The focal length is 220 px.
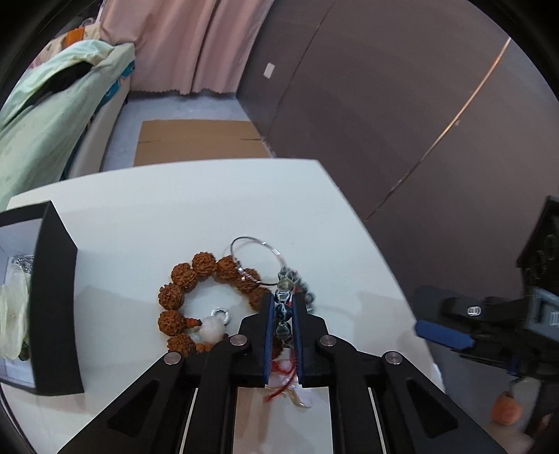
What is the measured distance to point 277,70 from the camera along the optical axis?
0.855 meters

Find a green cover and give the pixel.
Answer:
[42, 119]

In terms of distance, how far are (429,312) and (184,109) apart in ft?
4.721

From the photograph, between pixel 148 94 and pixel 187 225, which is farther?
pixel 148 94

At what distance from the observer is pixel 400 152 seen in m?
0.482

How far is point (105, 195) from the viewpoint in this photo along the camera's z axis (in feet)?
0.481

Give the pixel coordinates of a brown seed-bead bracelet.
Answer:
(182, 297)

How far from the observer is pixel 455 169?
360 mm

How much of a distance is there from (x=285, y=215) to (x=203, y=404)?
18.4 centimetres

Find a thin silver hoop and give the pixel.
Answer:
(257, 257)

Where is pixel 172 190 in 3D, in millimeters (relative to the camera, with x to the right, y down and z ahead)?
(-102, -50, 179)

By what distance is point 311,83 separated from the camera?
694 millimetres

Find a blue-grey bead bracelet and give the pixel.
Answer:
(284, 312)

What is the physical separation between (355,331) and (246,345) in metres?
0.127

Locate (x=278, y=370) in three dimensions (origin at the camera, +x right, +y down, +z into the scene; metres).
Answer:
(-0.002, 0.085, 0.126)

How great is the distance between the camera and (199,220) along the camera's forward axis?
0.567 feet

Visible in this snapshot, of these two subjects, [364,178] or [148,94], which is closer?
[364,178]

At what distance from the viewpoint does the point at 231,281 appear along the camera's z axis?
15.5 cm

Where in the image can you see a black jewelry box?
[52,300]

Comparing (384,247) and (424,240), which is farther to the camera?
(384,247)

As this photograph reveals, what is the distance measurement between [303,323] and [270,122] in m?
1.125

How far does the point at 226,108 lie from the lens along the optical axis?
118.7 centimetres
